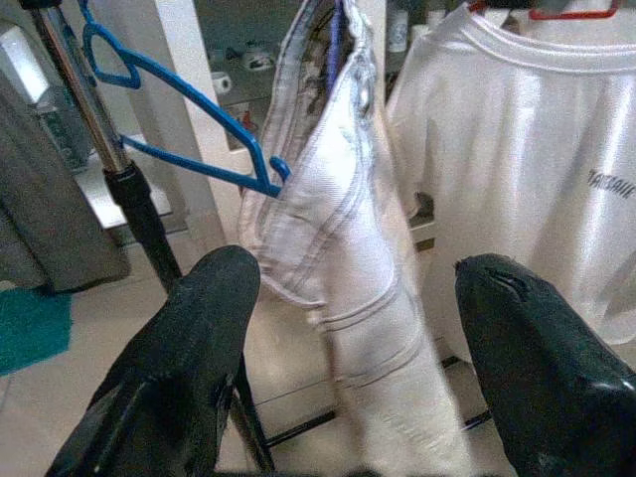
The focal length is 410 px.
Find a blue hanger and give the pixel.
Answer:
(193,94)

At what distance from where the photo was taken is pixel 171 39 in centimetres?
74.5

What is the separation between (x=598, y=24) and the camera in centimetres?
50.3

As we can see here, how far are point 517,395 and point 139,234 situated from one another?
361 millimetres

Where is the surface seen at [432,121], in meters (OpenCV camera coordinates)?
(0.156, -0.165, 0.579)

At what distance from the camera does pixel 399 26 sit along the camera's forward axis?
3.211 feet

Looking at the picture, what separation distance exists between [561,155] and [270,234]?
0.416m

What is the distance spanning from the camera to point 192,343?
0.065m

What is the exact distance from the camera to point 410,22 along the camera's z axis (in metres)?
0.991

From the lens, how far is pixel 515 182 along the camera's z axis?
0.527 metres

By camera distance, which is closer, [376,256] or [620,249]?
[376,256]

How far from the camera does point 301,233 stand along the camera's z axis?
231mm

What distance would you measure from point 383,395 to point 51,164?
101.4cm

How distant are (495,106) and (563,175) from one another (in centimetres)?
11.9

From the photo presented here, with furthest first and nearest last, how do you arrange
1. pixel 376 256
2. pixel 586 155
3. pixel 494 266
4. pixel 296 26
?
pixel 586 155, pixel 296 26, pixel 376 256, pixel 494 266

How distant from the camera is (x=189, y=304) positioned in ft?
0.241

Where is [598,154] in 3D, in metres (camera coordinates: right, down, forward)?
(0.319, -0.096, 0.468)

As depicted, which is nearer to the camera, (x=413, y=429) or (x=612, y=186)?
(x=413, y=429)
